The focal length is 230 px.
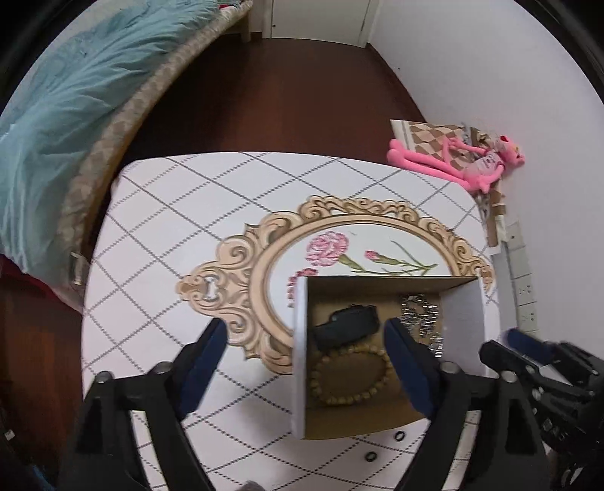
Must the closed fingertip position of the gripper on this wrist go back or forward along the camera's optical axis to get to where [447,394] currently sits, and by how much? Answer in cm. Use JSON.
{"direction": "back", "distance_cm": 7.4}

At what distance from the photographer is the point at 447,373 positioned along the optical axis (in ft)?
0.219

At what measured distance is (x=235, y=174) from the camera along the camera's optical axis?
268 mm

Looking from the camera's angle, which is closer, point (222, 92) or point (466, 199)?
point (466, 199)

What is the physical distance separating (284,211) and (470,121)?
94.4 cm

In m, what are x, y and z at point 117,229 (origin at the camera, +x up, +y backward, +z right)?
(0.035, -0.226, -0.241)

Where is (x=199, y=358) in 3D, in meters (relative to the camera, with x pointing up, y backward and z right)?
(-0.040, -0.079, -0.041)

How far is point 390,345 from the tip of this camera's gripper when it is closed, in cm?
5.2

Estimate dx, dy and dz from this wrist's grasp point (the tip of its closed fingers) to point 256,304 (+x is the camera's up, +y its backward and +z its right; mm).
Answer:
(-12, -91, -46)

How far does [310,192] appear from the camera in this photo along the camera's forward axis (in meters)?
0.270

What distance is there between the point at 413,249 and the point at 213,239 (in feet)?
0.765

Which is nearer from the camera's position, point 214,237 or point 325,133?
point 214,237

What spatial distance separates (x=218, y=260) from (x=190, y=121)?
1.019 meters

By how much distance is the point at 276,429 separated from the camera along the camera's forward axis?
181 mm

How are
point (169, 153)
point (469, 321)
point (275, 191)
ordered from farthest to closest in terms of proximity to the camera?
point (169, 153)
point (275, 191)
point (469, 321)

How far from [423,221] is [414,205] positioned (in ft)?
0.085

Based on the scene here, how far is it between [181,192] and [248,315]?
0.173 m

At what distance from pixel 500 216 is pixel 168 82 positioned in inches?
43.86

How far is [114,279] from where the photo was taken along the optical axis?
0.206 m

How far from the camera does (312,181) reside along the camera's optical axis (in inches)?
10.86

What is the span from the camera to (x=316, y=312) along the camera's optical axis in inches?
8.77

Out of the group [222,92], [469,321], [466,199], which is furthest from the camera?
[222,92]

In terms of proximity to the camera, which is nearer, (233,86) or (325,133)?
(325,133)

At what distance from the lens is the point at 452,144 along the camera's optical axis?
62.8 cm

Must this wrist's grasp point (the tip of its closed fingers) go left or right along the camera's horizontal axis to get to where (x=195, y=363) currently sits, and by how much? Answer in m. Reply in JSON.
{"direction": "left", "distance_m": 0.041}

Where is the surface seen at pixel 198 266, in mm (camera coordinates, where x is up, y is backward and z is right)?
(-10, -226, -111)

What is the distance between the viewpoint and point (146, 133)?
827mm
